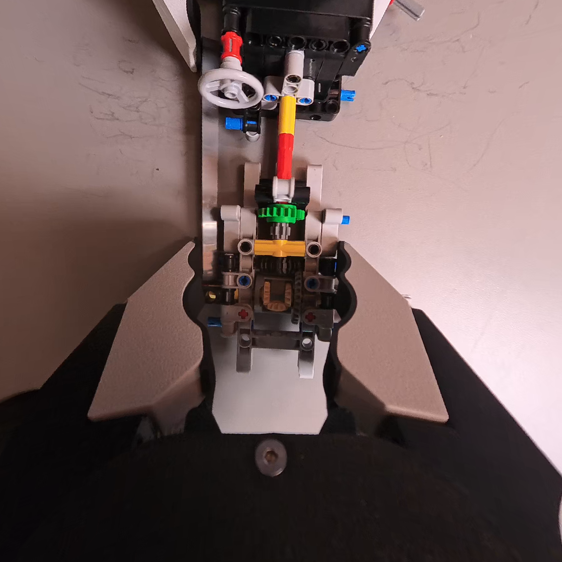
(1) Could you tell me how far apart the point at (125, 100) and the point at (2, 433) really are (inches)? Digits only.
Solution: 7.4
(2) How far away does the small white steering wheel near (231, 92) sit from the point where this was shot (inches)? Digits only.
Solution: 3.8
(3) Need the closer of the point at (2, 433) and the point at (401, 451) to the camera.
Solution: point at (401, 451)
(4) Please tell me the depth of the green gear near (281, 213) as seen from the camera. I need it in inches. Digits only.
Solution: 4.7
(5) Which sits closer to the camera, the point at (123, 295) or the point at (192, 40), in this frame?
Solution: point at (192, 40)
(6) Judging from the image, how far is the green gear near (281, 213) from the long flat grey plate near (209, 160) (inches)? Digits only.
Solution: 2.1
(7) is the point at (125, 100) further away than 3 inches from cam
Yes or no?
Solution: Yes
